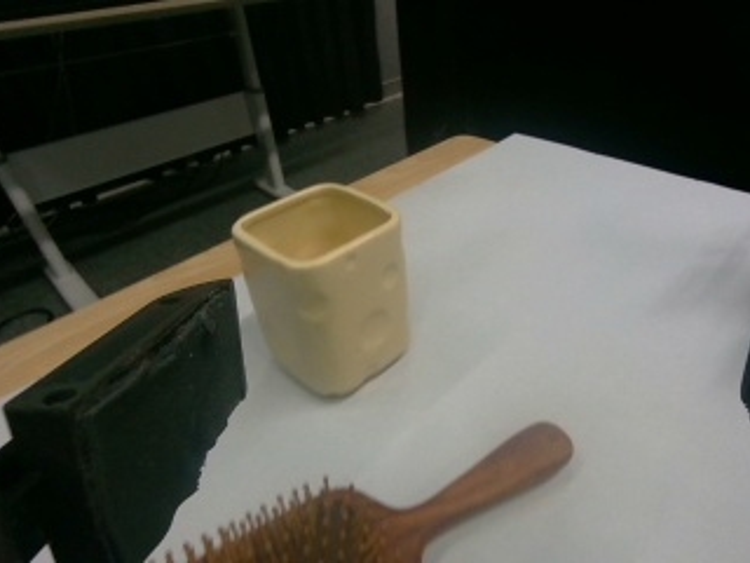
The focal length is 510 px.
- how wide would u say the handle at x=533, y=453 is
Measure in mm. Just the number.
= 21
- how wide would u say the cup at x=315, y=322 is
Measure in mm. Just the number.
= 98
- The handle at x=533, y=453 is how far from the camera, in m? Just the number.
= 0.282
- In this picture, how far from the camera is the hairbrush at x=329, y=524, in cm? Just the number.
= 24.4
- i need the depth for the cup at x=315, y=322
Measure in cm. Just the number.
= 29.2
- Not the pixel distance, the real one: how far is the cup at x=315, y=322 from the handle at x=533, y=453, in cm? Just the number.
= 14.3
